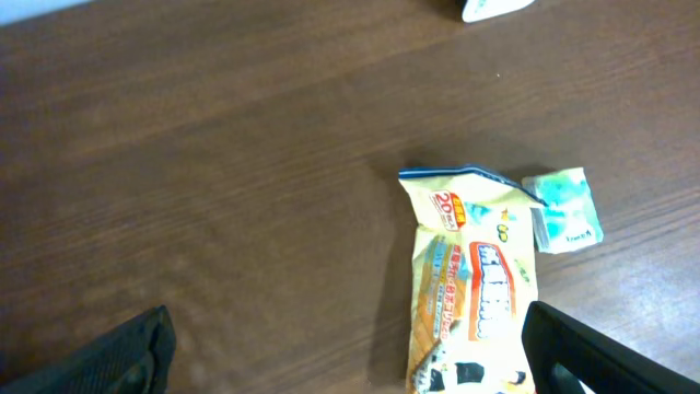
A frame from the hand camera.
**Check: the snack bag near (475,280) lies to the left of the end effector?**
Nope.

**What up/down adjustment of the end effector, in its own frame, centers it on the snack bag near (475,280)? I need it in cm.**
12.0 cm down.

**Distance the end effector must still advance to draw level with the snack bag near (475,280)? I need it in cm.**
Approx. 16.5 cm.

